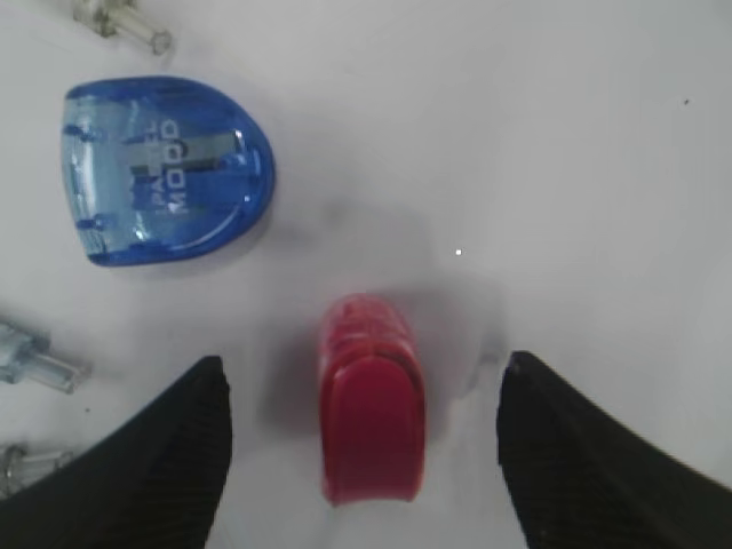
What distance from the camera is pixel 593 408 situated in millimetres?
93

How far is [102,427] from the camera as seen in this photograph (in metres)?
0.130

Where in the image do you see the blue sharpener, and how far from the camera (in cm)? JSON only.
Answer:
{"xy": [166, 172], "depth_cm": 11.0}

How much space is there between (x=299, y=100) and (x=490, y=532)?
0.115 metres

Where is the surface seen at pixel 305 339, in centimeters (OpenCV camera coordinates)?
(-1.5, 2.0, 13.3)

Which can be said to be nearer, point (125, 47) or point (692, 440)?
point (125, 47)

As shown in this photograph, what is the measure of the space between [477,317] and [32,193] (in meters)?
0.105

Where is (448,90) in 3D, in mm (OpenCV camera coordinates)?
(19, -38, 130)

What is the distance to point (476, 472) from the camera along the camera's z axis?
13.9 centimetres

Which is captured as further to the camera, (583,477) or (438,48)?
(438,48)

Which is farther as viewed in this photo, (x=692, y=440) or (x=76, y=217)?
(x=692, y=440)

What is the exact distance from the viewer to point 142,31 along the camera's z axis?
0.120 m

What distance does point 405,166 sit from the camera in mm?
131

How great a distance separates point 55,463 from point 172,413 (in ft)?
0.187

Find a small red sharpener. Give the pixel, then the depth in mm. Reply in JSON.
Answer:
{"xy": [368, 413], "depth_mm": 99}

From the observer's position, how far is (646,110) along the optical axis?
0.135 m

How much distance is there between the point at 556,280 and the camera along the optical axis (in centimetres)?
13.7

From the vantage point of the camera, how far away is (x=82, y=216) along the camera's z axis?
11.2cm

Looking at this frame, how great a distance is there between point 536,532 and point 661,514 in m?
0.040
